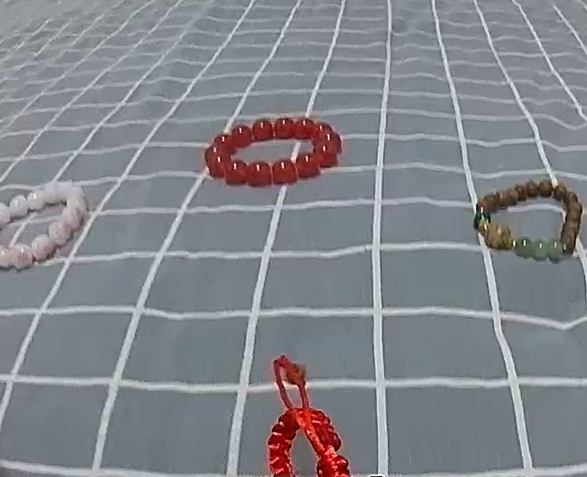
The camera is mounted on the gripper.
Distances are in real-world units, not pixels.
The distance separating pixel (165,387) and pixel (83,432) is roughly 4 cm.
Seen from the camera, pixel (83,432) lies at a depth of 18 cm.
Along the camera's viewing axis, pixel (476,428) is 17 cm out.
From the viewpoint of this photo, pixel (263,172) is 30 cm away.
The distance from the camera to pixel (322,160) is 30 cm.
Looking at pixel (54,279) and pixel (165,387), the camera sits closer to pixel (165,387).
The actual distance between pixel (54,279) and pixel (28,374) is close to 6 cm.
